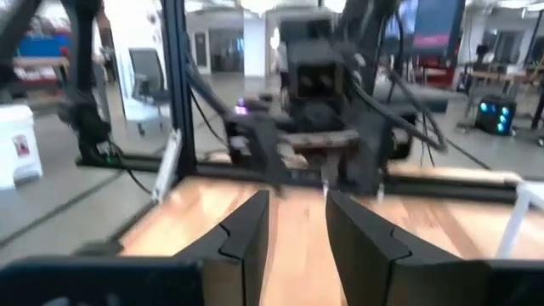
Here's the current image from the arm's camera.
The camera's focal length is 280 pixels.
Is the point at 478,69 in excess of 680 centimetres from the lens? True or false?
false
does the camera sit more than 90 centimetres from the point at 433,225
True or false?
false
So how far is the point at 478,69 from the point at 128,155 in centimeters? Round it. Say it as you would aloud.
four hundred sixty-six centimetres
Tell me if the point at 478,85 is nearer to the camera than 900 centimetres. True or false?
true
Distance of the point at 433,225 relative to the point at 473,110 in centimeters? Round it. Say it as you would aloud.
four hundred forty-four centimetres
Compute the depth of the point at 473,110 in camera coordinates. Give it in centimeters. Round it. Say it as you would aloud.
three hundred ninety-five centimetres
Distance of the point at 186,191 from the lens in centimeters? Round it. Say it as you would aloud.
fifty-five centimetres
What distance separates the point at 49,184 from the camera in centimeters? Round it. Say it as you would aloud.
two hundred thirty-one centimetres
